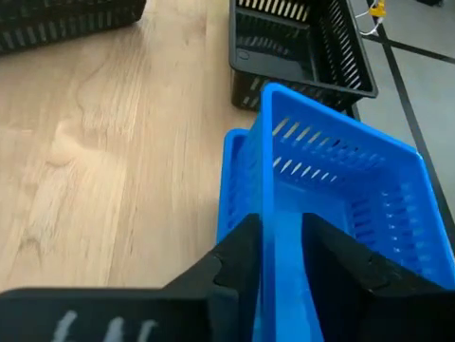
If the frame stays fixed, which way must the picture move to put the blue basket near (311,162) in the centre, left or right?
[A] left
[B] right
[A] left
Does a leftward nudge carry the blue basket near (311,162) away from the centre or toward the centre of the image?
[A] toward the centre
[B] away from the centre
[A] toward the centre
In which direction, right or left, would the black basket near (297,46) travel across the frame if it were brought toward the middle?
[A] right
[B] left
[B] left
